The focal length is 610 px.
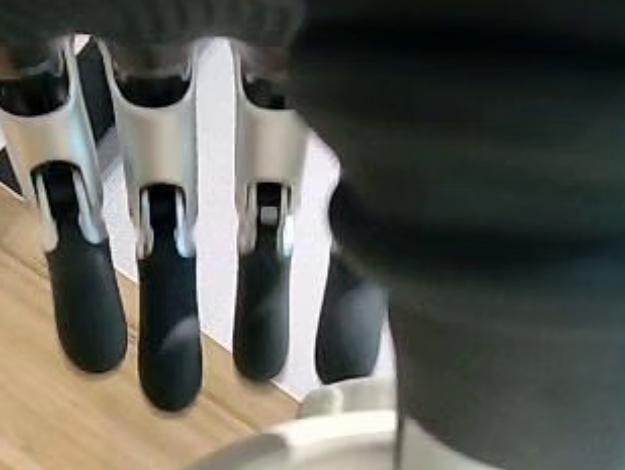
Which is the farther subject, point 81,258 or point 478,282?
point 81,258

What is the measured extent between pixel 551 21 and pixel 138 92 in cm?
9.3

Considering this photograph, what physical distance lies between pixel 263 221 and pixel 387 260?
0.293 ft

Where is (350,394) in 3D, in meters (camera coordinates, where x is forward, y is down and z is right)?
(0.104, 0.027, 0.007)

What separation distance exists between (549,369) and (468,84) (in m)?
0.025

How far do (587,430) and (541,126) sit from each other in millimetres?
29

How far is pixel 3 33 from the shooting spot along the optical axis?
0.076 metres

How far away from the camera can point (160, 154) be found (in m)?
0.136

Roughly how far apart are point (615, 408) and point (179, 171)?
104mm

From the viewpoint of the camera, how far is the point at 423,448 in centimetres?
6.6

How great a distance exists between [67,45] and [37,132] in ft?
0.076

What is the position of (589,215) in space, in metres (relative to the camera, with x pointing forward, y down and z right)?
(0.053, -0.001, 0.021)

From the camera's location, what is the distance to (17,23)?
0.073 metres

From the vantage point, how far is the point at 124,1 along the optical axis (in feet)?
0.226

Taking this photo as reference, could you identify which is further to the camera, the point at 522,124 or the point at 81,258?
the point at 81,258

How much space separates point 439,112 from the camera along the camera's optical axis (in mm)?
52

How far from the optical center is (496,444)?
0.202ft

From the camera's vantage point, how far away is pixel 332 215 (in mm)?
65

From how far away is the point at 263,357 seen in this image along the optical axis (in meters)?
0.147

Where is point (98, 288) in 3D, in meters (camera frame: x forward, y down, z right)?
(0.138, 0.012, -0.051)
